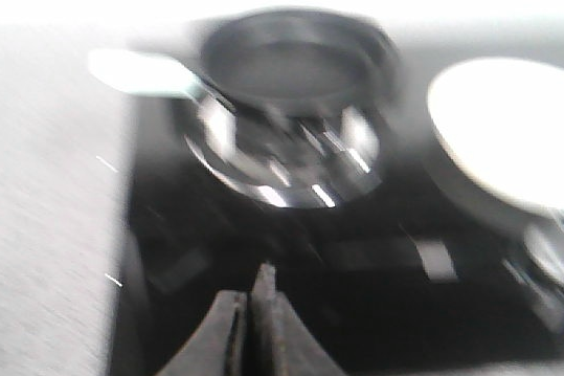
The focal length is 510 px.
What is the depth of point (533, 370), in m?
0.319
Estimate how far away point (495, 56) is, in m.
0.601
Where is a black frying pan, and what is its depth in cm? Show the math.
Location: (287, 62)
Edge pixels: (201, 63), (393, 63)
Apparent span = 393 - 201 = 192 px
Actual span ~ 15.5 cm
Depth = focal length * actual span / apparent span = 510 * 15.5 / 192 = 41.2 cm
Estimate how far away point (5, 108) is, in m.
0.511
